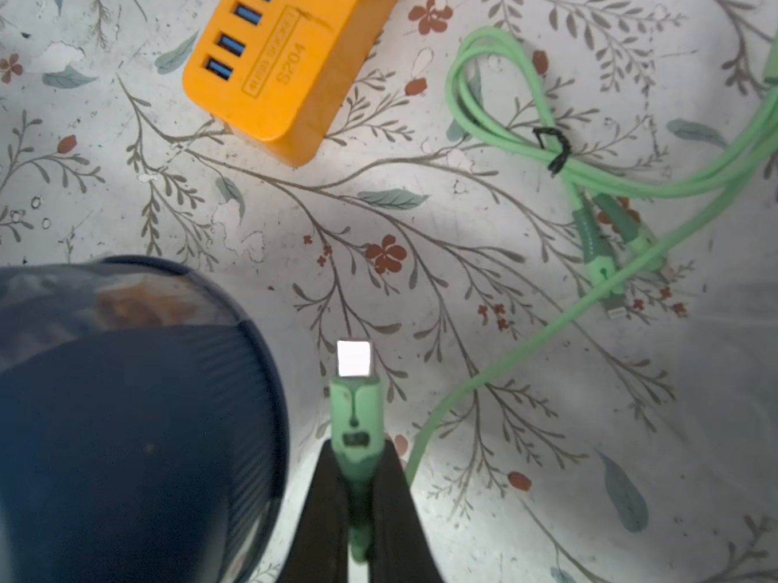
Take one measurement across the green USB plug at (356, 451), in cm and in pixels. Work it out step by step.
Real size ≈ 1.1 cm
Endpoints: (332, 452), (382, 451)
Apparent size = √((382 − 332)² + (452 − 451)²) = 50 px
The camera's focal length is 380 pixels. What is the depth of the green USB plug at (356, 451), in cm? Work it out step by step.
Distance from the camera = focal length × real size / apparent size = 380 × 1.1 / 50 = 8.4 cm
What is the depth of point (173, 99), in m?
0.181
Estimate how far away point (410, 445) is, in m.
0.151
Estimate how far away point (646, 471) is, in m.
0.137
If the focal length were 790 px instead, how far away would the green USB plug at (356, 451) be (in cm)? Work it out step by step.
Distance from the camera = focal length × real size / apparent size = 790 × 1.1 / 50 = 17.4 cm
